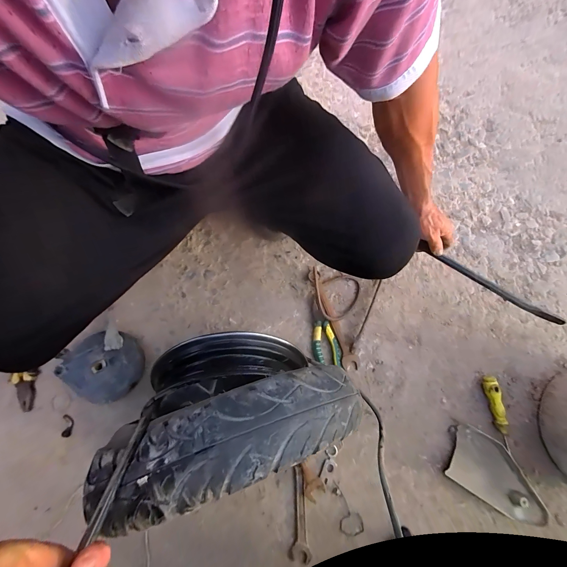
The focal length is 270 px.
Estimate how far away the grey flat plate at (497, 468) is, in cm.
56.0
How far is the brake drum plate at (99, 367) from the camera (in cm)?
58.3
